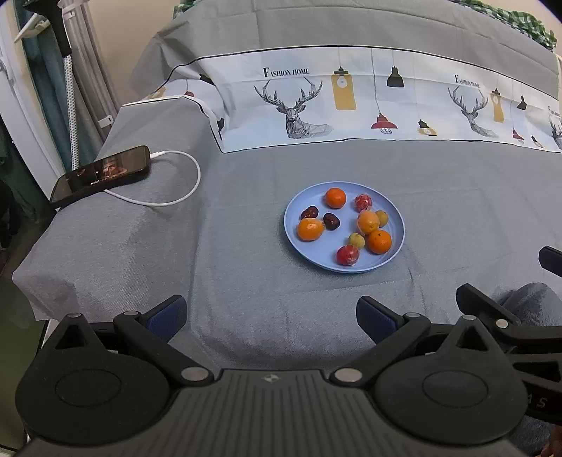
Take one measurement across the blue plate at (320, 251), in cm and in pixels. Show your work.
Actual size ≈ 19.9 cm
Edges: (284, 216), (404, 237)
Apparent size = √((404 - 284)² + (237 - 216)²) = 122 px
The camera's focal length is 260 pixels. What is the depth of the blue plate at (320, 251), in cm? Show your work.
Distance from the camera = focal length · actual size / apparent size = 260 · 19.9 / 122 = 42.4 cm
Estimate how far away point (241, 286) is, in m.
0.375
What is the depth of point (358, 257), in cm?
36.6
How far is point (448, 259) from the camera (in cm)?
36.0
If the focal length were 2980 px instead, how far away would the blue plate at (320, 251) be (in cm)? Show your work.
Distance from the camera = focal length · actual size / apparent size = 2980 · 19.9 / 122 = 486.1 cm
